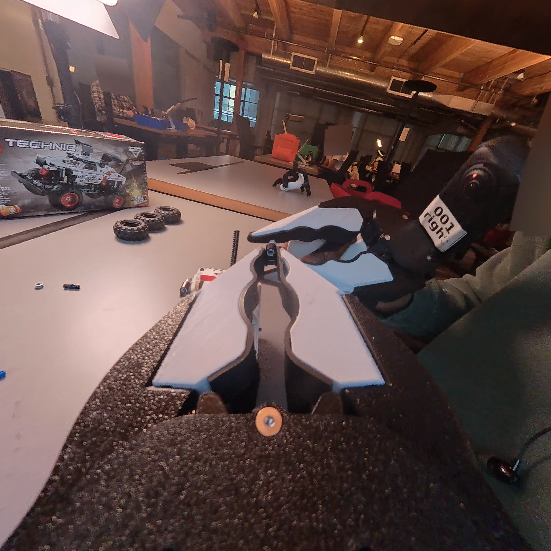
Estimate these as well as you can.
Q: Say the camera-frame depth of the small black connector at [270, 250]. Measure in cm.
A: 14
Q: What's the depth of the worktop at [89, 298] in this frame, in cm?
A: 28
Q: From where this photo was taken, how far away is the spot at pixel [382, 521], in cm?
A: 4
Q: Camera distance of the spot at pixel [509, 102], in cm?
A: 471
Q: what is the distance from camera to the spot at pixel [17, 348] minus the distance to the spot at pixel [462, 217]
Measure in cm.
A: 4
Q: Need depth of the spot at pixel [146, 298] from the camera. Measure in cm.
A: 30
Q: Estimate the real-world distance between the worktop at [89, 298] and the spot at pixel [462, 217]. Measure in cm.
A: 39
